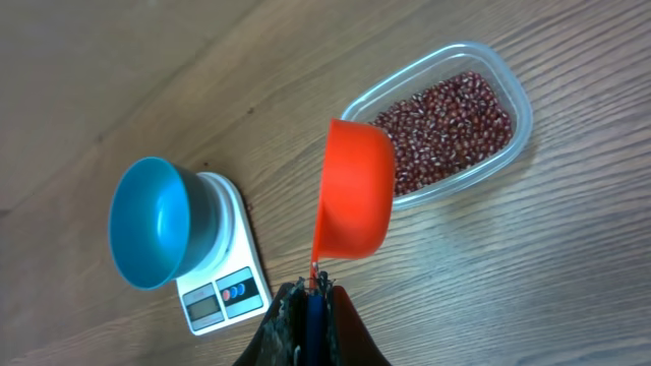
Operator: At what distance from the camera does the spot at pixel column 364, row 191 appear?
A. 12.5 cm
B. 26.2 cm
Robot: A
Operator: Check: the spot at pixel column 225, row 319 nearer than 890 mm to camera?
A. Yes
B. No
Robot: A
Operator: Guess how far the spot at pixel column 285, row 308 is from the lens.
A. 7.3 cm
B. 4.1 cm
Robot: A
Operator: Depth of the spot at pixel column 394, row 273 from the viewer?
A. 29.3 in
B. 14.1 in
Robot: B
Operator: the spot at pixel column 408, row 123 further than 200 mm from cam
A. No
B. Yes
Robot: B
